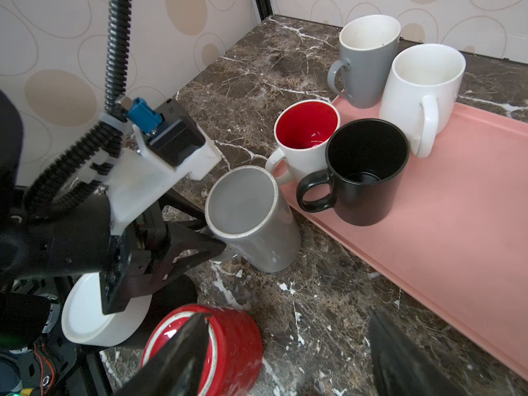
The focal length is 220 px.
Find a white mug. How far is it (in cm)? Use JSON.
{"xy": [427, 68], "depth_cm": 30.0}
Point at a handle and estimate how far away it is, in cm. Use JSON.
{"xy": [317, 178], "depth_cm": 24.1}
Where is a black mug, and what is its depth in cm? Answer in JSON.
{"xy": [368, 146], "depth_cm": 27.1}
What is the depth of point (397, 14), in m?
0.461
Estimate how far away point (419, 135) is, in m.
0.300
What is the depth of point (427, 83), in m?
0.310
